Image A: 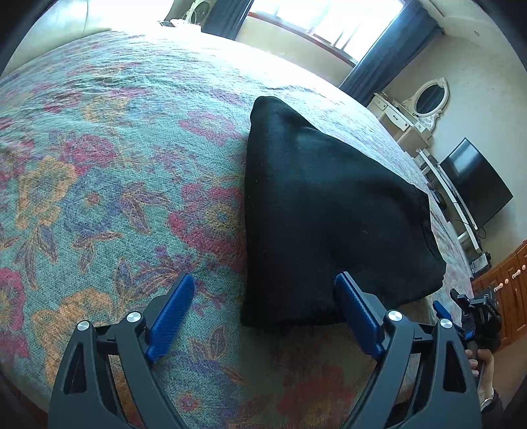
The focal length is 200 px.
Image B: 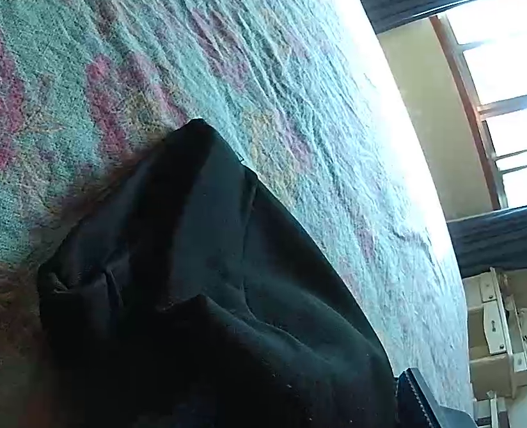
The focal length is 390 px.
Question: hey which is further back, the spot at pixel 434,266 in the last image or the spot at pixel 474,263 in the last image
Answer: the spot at pixel 474,263 in the last image

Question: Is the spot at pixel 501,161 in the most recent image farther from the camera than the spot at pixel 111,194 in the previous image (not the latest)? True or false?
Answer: true

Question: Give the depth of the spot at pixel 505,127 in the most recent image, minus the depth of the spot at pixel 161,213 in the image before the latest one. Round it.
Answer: 2.72 m

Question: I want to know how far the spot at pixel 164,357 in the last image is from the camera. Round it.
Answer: 0.11 m

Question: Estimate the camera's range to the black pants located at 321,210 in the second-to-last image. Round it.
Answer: 0.15 m

